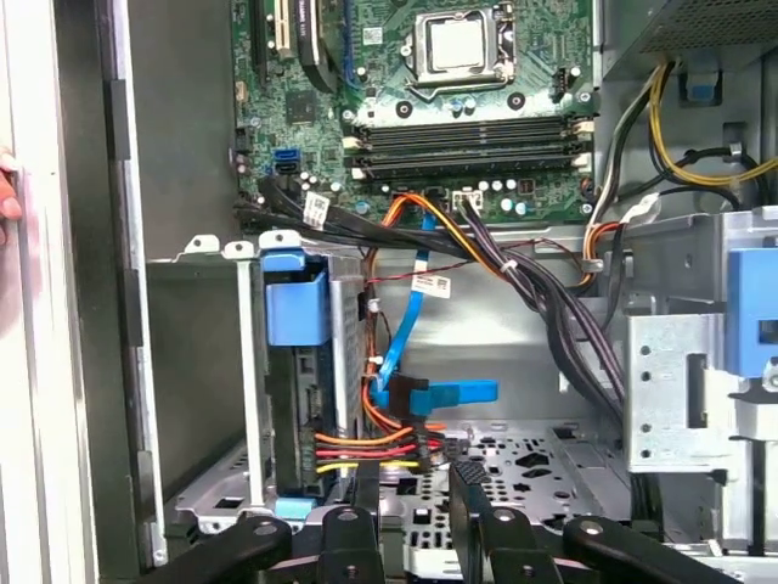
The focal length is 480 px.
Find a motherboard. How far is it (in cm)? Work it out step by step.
Location: (371, 100)
Opposite edges: (236, 111), (596, 111)
Size in pixels = 596 − 236 = 360 px
Actual size ≈ 24.6 cm
Distance from the camera = focal length × actual size / size in pixels = 480 × 24.6 / 360 = 32.8 cm
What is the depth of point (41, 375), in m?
0.396
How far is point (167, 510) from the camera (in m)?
0.211
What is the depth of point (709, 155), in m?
0.314
